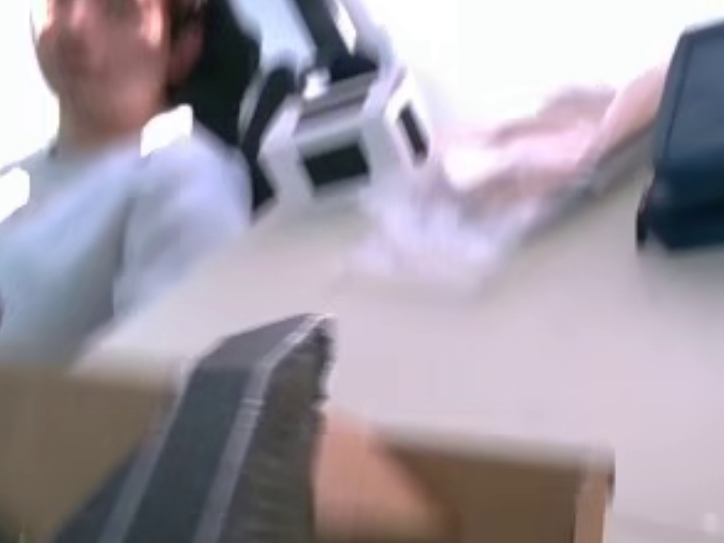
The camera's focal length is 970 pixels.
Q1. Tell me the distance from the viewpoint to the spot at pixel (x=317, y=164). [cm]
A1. 78.4 centimeters

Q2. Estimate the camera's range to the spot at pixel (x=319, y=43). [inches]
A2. 46.7 inches

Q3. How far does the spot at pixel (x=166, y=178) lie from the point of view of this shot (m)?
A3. 1.041 meters

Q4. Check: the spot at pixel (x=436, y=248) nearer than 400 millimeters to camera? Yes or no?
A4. No

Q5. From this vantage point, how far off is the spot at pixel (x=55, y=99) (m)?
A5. 1.068 meters

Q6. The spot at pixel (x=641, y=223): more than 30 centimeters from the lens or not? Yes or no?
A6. Yes

